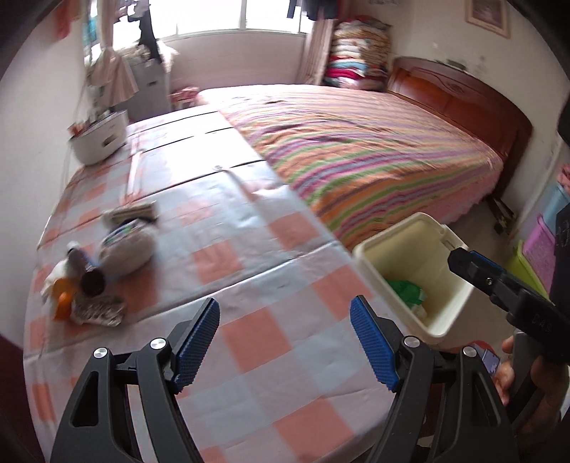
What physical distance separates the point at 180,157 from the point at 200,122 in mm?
278

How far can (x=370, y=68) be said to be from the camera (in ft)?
5.750

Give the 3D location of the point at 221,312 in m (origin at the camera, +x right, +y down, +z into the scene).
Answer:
(-0.068, 0.075, 0.219)

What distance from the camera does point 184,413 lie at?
141 millimetres

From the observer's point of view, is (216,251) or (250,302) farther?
(216,251)

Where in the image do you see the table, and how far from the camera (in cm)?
[249,270], 25.8 cm

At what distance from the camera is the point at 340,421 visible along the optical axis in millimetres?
147

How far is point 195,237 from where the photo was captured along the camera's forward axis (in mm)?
288

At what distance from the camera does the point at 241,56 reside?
6.067 feet

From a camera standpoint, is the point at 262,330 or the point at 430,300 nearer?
the point at 262,330

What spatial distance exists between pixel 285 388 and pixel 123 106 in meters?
2.227

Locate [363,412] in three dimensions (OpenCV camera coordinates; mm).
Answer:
(75, 162, 152)

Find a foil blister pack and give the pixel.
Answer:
(99, 313)

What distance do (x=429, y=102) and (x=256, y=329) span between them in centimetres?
242.6

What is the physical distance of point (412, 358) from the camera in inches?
2.43

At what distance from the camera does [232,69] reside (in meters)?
1.941

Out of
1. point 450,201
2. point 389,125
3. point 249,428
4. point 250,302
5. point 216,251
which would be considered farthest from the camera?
point 389,125

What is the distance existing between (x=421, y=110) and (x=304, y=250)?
209.0cm

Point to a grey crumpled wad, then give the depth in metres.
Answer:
(126, 249), 0.213 metres

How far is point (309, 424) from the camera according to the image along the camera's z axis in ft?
0.479
